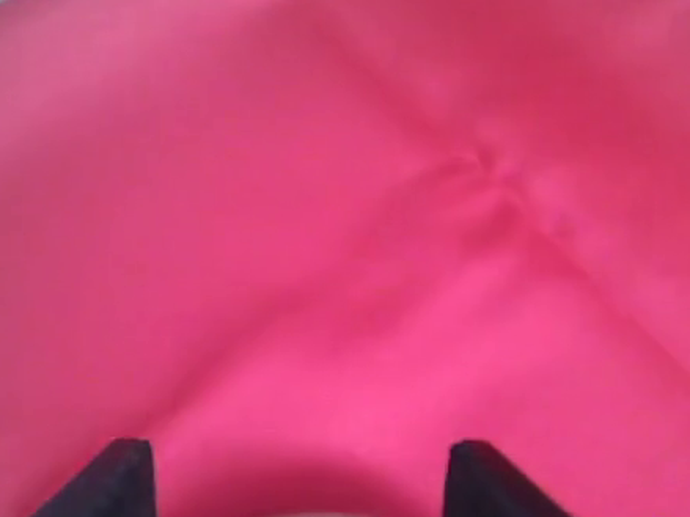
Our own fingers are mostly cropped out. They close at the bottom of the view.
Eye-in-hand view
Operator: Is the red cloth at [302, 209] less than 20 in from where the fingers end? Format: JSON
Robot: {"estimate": true}
